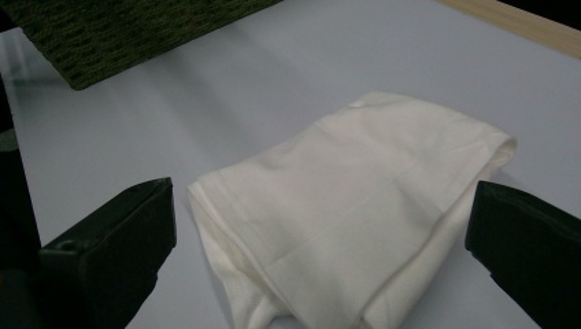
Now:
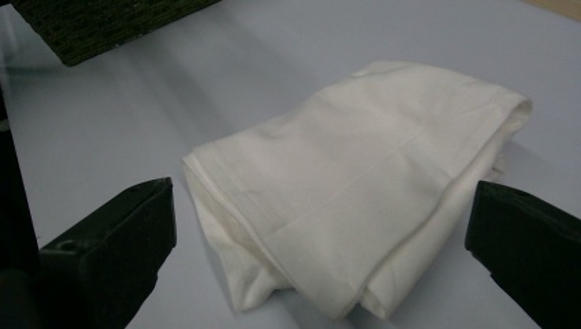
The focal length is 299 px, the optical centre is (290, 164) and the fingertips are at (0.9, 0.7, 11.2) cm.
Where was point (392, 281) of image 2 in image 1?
[387, 311]
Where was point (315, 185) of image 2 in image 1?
[314, 215]
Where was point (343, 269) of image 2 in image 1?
[340, 299]
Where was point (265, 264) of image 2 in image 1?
[267, 293]
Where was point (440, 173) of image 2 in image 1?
[432, 206]
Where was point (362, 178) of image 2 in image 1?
[358, 209]
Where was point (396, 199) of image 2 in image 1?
[390, 230]
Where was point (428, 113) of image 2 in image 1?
[420, 147]
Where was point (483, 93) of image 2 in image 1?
[471, 130]
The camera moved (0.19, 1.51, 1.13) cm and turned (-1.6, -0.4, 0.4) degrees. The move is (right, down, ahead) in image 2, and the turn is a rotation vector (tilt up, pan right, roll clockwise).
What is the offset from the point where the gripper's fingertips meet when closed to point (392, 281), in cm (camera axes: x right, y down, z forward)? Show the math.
Match in image 1: (387, 311)
Lens distortion: small
With the camera's turn undone = (387, 311) rotated by (1.6, 0.4, -0.4) degrees = (389, 300)
Disparity in y = 300 - 281 = 19 px
Pixels from centre = 300 - 164 = 136 px
Depth = (focal length * move down - pixels from centre * move ahead) / disparity = (299 * 1.51 - 136 * 1.13) / 19 = (451.49 - 153.68) / 19 = 297.81 / 19 = 15.7 cm
Right of the camera = (x - centre x) * depth / focal length = (392 - 290) * 15.7 / 299 = 5.4 cm
Down from the camera = (y - centre y) * depth / focal length = (281 - 164) * 15.7 / 299 = 6.1 cm
Offset = (right, down, depth) - fingertips = (5.4, 6.1, 15.7) - (0.9, 0.7, 11.2) = (4.5, 5.4, 4.5) cm
Would the fingertips close on that exact spot? no
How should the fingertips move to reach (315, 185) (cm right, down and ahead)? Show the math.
Match in image 1: (314, 215)
Lens distortion: small
With the camera's turn undone = (314, 215) rotated by (1.6, 0.4, -0.4) degrees = (316, 206)
Disparity in y = 206 - 185 = 21 px
Pixels from centre = 206 - 164 = 42 px
Depth = (focal length * move down - pixels from centre * move ahead) / disparity = (299 * 1.51 - 42 * 1.13) / 21 = (451.49 - 47.46) / 21 = 404.03 / 21 = 19.2 cm
Right of the camera = (x - centre x) * depth / focal length = (315 - 290) * 19.2 / 299 = 1.6 cm
Down from the camera = (y - centre y) * depth / focal length = (185 - 164) * 19.2 / 299 = 1.3 cm
Offset = (right, down, depth) - fingertips = (1.6, 1.3, 19.2) - (0.9, 0.7, 11.2) = (0.7, 0.6, 8.0) cm
Would the fingertips close on that exact spot? no
